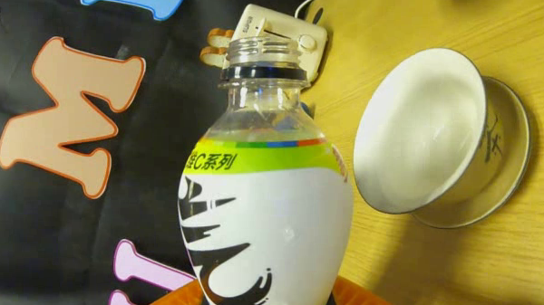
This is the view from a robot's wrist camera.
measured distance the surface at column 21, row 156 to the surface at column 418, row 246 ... 73.8 cm
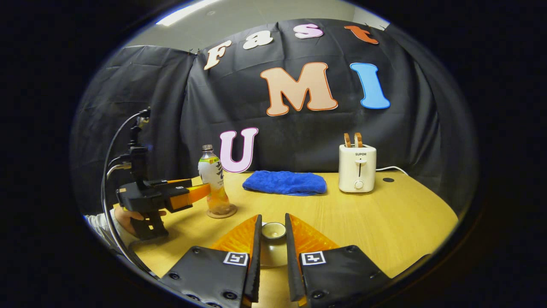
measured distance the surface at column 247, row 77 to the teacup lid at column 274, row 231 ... 93.7 cm
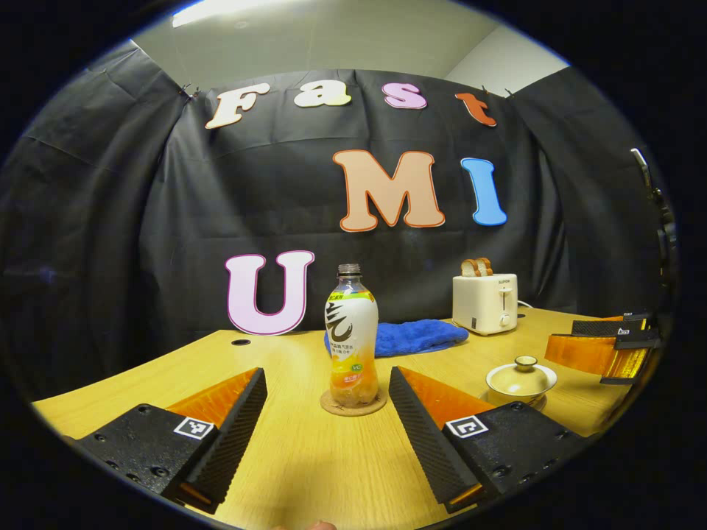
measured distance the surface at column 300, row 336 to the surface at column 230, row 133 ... 84.9 cm
